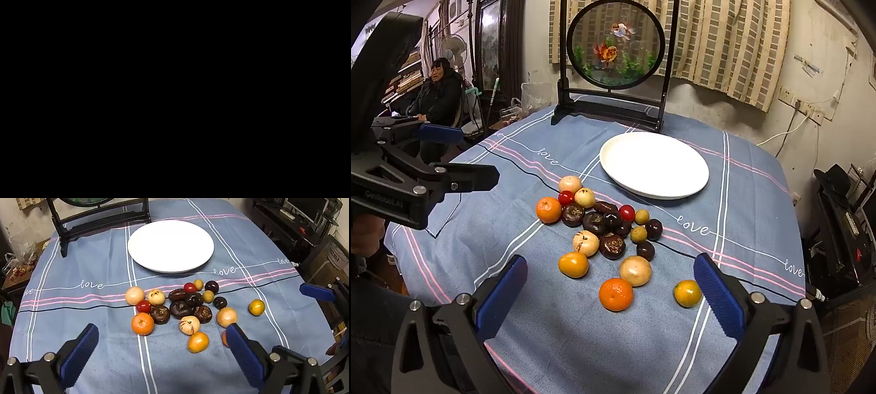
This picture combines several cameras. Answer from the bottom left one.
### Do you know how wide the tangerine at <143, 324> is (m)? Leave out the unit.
0.046

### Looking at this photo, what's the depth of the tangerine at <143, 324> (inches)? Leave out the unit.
11.4

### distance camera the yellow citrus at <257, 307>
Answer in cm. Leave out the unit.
30.3

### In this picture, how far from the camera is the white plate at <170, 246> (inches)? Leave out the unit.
19.0

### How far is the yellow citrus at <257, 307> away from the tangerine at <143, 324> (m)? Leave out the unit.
0.255

